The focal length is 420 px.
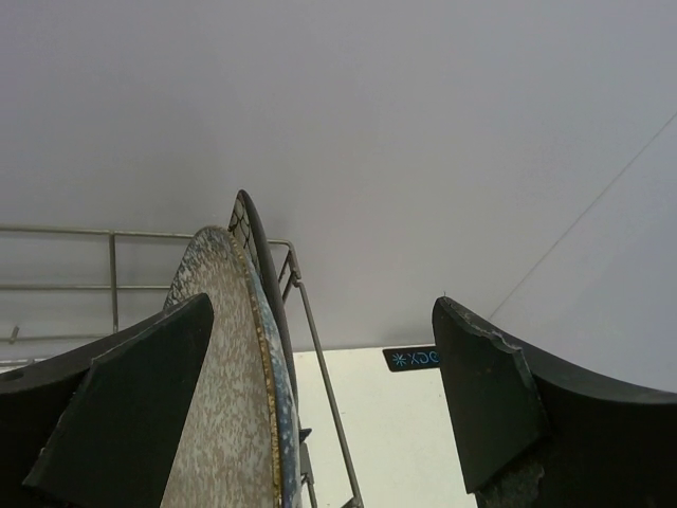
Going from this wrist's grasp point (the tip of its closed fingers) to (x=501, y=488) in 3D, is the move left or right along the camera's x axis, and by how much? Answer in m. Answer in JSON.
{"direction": "right", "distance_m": 0.043}

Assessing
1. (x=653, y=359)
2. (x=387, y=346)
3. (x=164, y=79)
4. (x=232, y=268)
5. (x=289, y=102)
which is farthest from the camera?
(x=387, y=346)

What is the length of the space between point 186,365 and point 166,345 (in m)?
0.019

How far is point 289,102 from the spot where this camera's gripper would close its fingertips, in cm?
18.7

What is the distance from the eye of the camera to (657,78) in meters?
0.350

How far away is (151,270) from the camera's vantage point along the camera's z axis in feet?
1.199

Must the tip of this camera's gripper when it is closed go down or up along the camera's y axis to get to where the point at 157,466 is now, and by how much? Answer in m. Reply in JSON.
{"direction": "down", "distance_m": 0.036}

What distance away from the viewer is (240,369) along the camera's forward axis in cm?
18.2

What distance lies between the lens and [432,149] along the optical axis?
34.6 cm

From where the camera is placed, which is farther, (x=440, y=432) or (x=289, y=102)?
(x=440, y=432)

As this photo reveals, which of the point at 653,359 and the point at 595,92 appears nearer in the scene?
the point at 595,92

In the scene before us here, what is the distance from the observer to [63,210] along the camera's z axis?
29.9 centimetres

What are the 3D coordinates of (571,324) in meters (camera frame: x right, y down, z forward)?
(0.271, 0.075, 0.478)

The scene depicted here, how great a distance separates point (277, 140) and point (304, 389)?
28.5cm

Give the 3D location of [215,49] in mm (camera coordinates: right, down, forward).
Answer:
(-75, -127, 248)

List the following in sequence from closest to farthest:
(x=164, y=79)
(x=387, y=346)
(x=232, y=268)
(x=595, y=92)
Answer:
(x=232, y=268) < (x=164, y=79) < (x=595, y=92) < (x=387, y=346)

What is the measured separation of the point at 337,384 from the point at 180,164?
12.11 inches

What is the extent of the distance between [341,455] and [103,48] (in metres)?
0.401

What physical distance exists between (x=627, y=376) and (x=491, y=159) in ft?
0.886

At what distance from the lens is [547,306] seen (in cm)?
50.6

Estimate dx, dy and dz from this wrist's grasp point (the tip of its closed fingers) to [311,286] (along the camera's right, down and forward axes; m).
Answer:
(-0.022, 0.011, 0.286)

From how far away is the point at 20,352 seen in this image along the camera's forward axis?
1.234 ft

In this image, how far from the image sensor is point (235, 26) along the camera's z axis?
0.242 metres

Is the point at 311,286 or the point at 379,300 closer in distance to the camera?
the point at 311,286

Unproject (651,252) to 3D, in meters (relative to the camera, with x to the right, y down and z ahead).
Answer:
(0.309, -0.008, 0.406)

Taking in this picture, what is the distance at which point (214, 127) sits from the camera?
0.932 feet

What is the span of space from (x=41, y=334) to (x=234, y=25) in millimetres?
332
